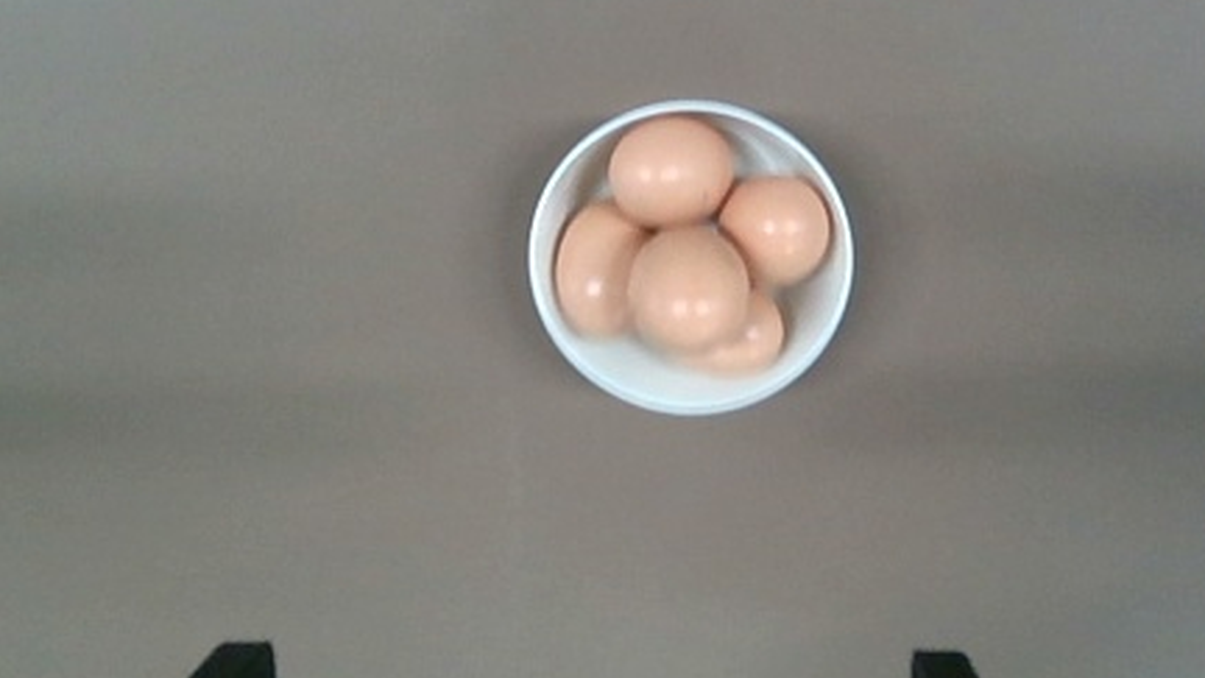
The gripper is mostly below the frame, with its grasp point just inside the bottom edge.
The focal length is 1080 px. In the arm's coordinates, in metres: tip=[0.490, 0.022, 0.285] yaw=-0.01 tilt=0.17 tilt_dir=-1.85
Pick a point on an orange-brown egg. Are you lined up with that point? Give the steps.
Orange-brown egg: pixel (601, 241)
Spot straight below the gripper: (663, 276)
Offset right in the image ≈ -0.024 m
Offset up in the image ≈ 0.006 m
Image right, in the arm's axes = (cos(yaw), sin(yaw)) = (cos(-0.01), sin(-0.01)) = (1.000, -0.010)
Image up, in the arm's axes = (-sin(yaw), cos(yaw)) = (0.010, 1.000)
Move = offset right × image right + offset up × image up = -0.024 × (1.000, -0.010) + 0.006 × (0.010, 1.000) = (-0.024, 0.006) m
Goal = tip + move = (0.490, 0.022) + (-0.024, 0.006) = (0.466, 0.028) m
Distance to move = √((-0.024)² + 0.006²) = 0.025 m
Lined up (within 0.02 m)? 0.025 ≥ 0.02, so no
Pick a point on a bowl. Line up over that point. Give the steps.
Bowl: pixel (640, 375)
Spot straight below the gripper: (663, 276)
Offset right in the image ≈ -0.011 m
Offset up in the image ≈ -0.049 m
Image right, in the arm's axes = (cos(yaw), sin(yaw)) = (cos(-0.01), sin(-0.01)) = (1.000, -0.010)
Image up, in the arm's axes = (-sin(yaw), cos(yaw)) = (0.010, 1.000)
Move = offset right × image right + offset up × image up = -0.011 × (1.000, -0.010) + (-0.049) × (0.010, 1.000) = (-0.011, -0.049) m
Goal = tip + move = (0.490, 0.022) + (-0.011, -0.049) = (0.479, -0.027) m
Distance to move = √((-0.011)² + (-0.049)²) = 0.050 m
Already lined up (within 0.02 m)? 0.050 ≥ 0.02, so no
